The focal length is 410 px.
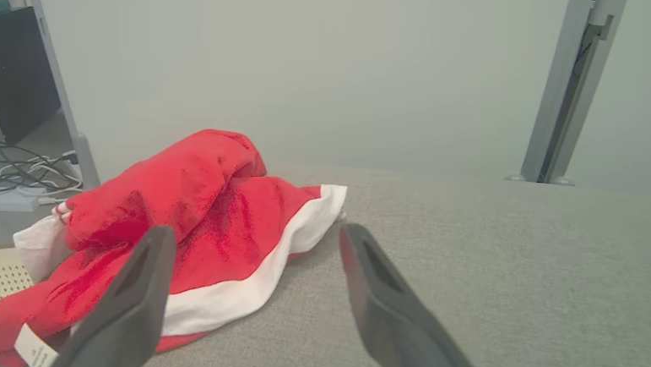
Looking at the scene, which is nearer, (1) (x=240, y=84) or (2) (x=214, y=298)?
(2) (x=214, y=298)

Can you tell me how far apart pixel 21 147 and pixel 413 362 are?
1.832 m

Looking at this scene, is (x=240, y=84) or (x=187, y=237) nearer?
(x=187, y=237)

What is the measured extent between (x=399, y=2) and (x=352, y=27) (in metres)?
0.082

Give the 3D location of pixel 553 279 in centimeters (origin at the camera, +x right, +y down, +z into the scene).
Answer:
(16.9, 7.3, 33.1)

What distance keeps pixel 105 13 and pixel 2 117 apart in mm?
1019

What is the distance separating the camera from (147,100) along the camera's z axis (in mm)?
875

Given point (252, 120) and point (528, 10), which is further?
point (252, 120)

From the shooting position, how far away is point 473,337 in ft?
0.912

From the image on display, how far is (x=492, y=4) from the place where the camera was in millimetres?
671

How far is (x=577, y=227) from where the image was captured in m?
0.402

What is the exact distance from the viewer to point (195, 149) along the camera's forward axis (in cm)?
33.6

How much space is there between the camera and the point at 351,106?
0.789 metres

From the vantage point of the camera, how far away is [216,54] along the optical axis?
79.3 cm

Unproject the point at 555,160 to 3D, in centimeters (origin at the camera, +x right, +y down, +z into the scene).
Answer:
(39.1, -3.8, 77.4)

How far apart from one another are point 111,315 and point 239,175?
29.0 centimetres

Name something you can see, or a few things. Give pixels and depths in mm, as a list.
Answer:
- wall (315, 10): 723 mm

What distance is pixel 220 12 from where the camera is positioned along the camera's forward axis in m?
0.755
